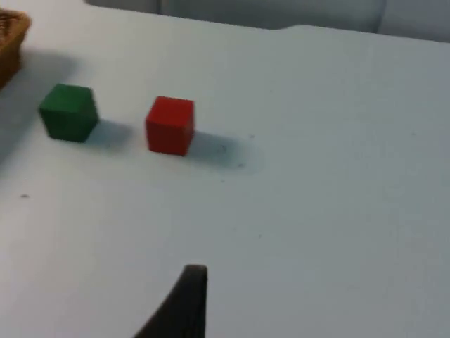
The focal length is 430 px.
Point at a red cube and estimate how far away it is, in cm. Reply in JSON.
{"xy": [169, 124], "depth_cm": 50.6}
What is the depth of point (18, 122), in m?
0.579
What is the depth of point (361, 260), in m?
0.445
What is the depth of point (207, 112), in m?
0.597
